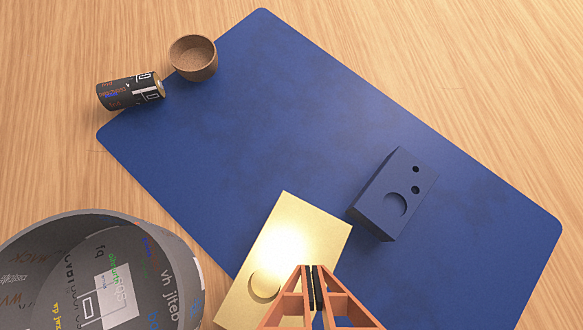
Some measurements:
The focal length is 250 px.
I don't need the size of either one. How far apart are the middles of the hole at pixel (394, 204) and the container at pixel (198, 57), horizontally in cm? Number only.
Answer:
23.4
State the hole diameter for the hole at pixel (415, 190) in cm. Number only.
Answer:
0.7
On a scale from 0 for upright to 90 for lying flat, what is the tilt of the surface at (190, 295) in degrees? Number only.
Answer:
4
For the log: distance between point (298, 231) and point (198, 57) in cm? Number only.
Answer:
20.6
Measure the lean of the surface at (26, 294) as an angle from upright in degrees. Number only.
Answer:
5
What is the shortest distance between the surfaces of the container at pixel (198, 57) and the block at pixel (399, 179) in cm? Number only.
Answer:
18.7
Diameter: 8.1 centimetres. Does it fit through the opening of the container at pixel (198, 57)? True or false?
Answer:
False.
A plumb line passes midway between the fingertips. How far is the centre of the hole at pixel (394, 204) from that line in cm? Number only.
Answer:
8.7
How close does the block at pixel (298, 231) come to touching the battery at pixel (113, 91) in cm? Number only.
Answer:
14.8
